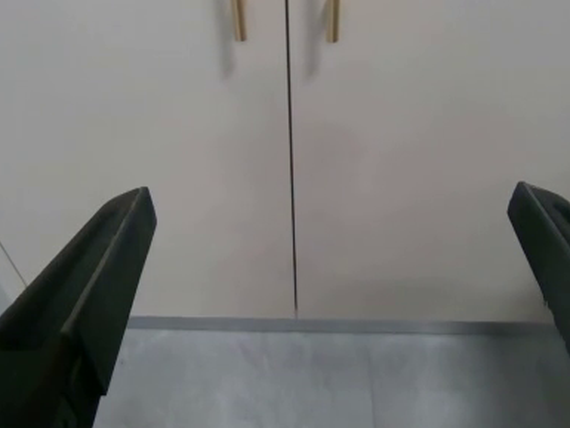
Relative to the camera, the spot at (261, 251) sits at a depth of 67.6 cm.
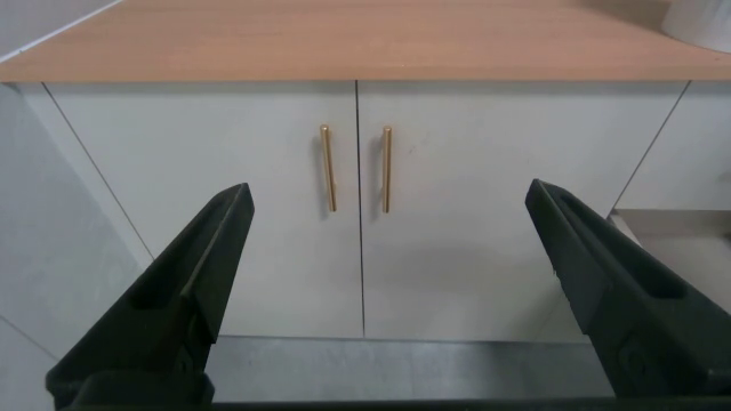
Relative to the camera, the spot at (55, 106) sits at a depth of 52.5 cm.
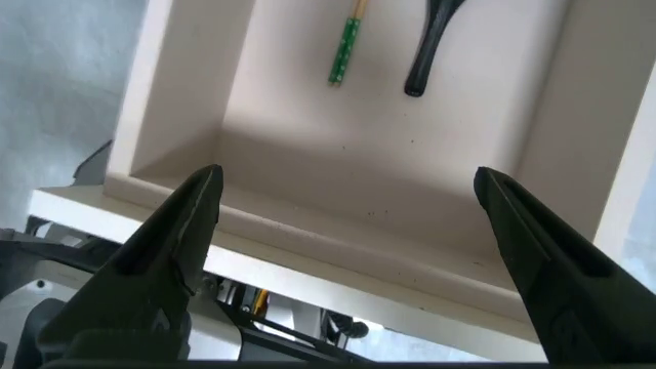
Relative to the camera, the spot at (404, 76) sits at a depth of 35.0 cm.
